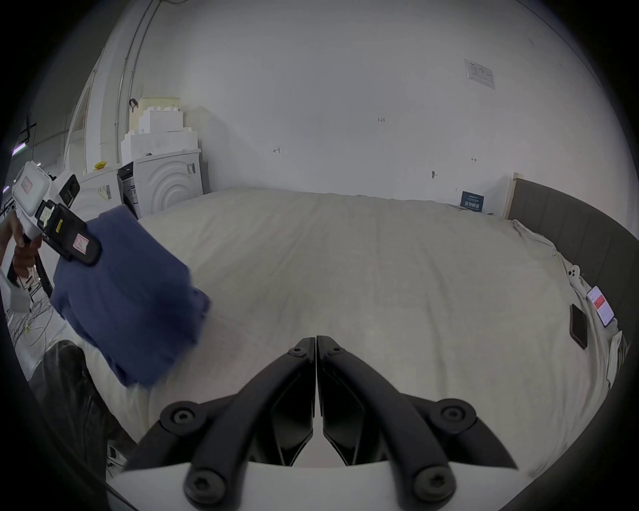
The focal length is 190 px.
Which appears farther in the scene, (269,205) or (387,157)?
(387,157)

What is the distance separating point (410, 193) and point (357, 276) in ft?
3.06

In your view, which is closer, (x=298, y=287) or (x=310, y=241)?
(x=298, y=287)

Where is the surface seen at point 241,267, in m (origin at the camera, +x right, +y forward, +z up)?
(-0.149, 0.339, -0.023)

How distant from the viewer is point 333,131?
94.7cm

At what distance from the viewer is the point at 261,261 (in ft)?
1.18

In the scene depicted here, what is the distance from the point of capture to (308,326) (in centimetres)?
23.2

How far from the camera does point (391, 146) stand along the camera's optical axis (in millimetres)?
914

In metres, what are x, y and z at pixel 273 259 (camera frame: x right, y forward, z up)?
(-0.092, 0.366, -0.006)

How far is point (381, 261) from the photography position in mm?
370

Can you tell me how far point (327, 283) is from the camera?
1.008ft

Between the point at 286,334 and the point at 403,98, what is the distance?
4.054ft

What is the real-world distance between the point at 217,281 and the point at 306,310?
17.0 centimetres

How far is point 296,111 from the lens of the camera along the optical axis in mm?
927

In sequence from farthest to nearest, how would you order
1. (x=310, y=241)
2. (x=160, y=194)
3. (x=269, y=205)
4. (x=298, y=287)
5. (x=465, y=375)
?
(x=160, y=194), (x=269, y=205), (x=310, y=241), (x=298, y=287), (x=465, y=375)

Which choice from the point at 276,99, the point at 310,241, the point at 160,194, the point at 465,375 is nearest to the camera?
the point at 465,375

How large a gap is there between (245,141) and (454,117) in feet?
4.40

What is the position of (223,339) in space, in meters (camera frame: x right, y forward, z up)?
(-0.122, 0.205, -0.106)

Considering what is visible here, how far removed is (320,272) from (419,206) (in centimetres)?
72.6

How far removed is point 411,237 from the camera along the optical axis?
1.570 feet

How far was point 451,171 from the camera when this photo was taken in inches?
34.72

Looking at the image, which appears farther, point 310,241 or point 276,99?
point 276,99

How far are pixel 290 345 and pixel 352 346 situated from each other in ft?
0.24
